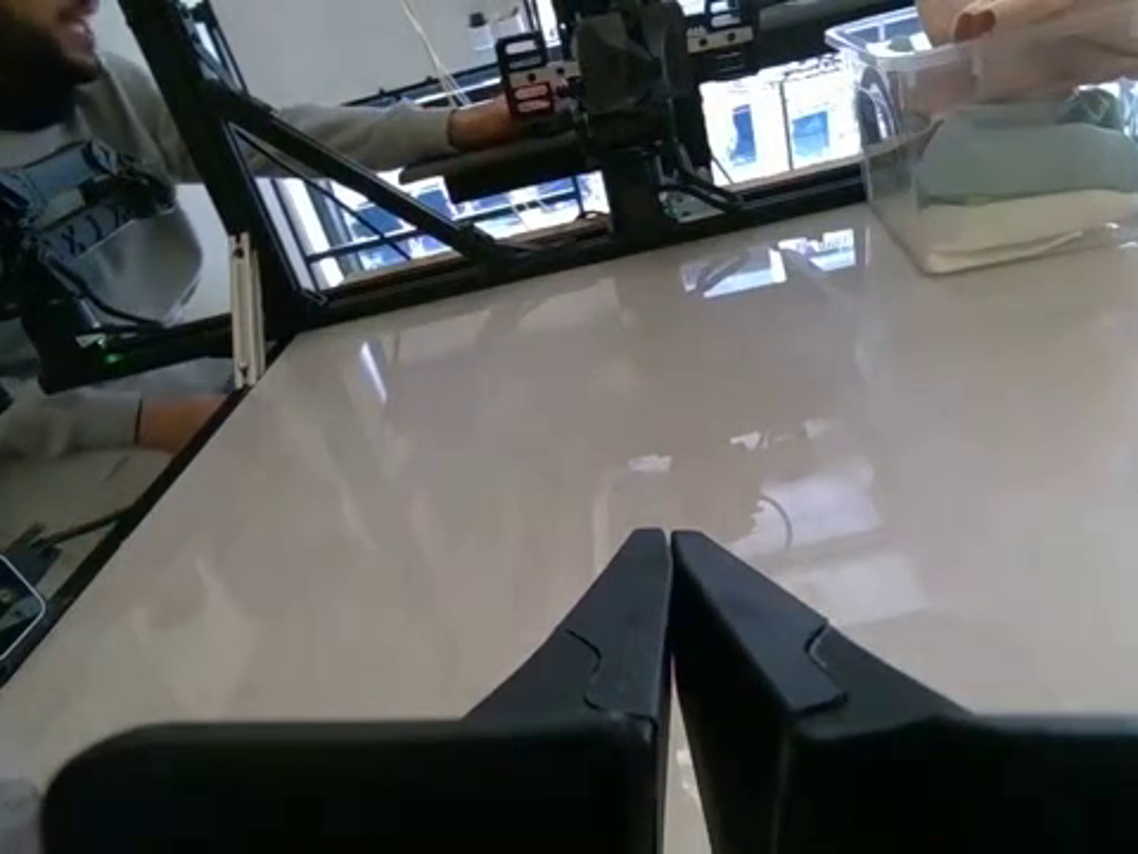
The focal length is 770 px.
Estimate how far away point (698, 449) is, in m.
0.414
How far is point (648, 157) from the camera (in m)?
0.691
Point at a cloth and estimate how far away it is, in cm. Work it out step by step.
Position in the image: (1006, 150)
Endpoints: (1028, 103), (1033, 196)
Size in the image = √((1033 - 1028)² + (196 - 103)²) = 93 px
True size ≈ 5.9 cm
Distance from the camera = focal length · true size / size in the image = 770 · 5.9 / 93 = 48.8 cm
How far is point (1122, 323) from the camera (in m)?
0.426
